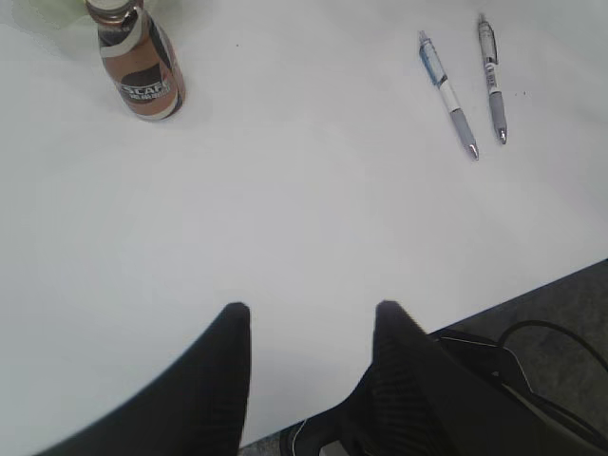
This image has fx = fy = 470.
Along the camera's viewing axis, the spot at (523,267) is 44 centimetres out.
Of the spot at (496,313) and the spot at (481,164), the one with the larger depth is the spot at (496,313).
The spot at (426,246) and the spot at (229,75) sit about 25 centimetres from each other.
